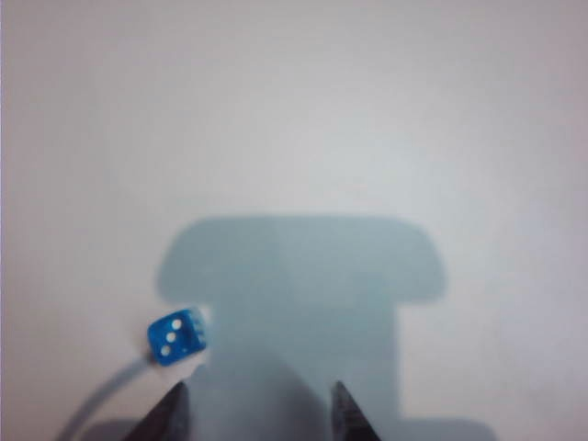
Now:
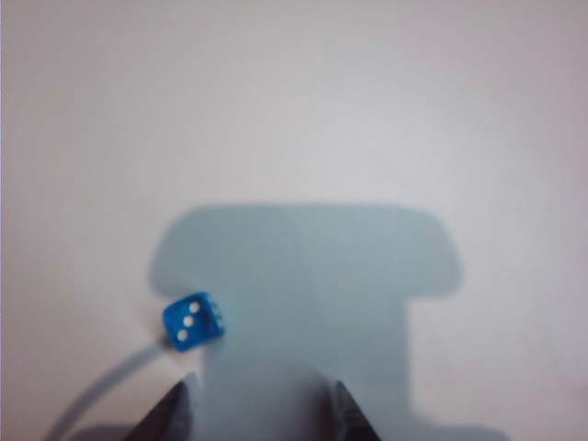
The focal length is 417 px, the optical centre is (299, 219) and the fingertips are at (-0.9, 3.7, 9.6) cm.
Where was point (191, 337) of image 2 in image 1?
[174, 352]
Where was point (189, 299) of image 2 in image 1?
[173, 316]
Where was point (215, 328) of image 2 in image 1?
[196, 343]
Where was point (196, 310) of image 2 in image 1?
[178, 327]
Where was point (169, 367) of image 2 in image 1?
[155, 381]
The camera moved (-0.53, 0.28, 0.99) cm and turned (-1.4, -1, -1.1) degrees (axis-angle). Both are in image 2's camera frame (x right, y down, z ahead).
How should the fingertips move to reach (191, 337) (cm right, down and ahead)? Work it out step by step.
In image 1: (174, 352)
Lens distortion: small
Corrected for the turn = (174, 352) rotated by (1.4, 1, 1.1) degrees = (180, 338)
Parallax in x = 180 - 191 = -11 px
Pixels from centre = 180 - 299 = -119 px
Depth = (focal length * move right - pixels from centre * move ahead) / parallax = (417 * (-0.53) - (-119) * 0.99) / (-11) = (-221.01 - (-117.81)) / (-11) = -103.2 / (-11) = 9.4 cm
Right of the camera = (x - centre x) * depth / focal length = (191 - 299) * 9.4 / 417 = -2.4 cm
Down from the camera = (y - centre y) * depth / focal length = (337 - 219) * 9.4 / 417 = 2.7 cm
From the fingertips = (right, down, depth) - fingertips = (-2.4, 2.7, 9.4) - (-0.9, 3.7, 9.6) = (-1.5, -1.0, -0.2) cm
Between the fingers? maybe
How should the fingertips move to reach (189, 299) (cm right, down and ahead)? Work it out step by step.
In image 1: (173, 316)
Lens distortion: small
Corrected for the turn = (173, 316) rotated by (1.4, 1, 1.1) degrees = (180, 303)
Parallax in x = 180 - 189 = -9 px, too small to triangulate
Depth ~ 10.3 cm
Right of the camera = (x - centre x) * depth / focal length = (189 - 299) * 10.3 / 417 = -2.7 cm
Down from the camera = (y - centre y) * depth / focal length = (299 - 219) * 10.3 / 417 = 2.0 cm
From the fingertips = (right, down, depth) - fingertips = (-2.7, 2.0, 10.3) - (-0.9, 3.7, 9.6) = (-1.8, -1.7, 0.7) cm
Between the fingers? maybe
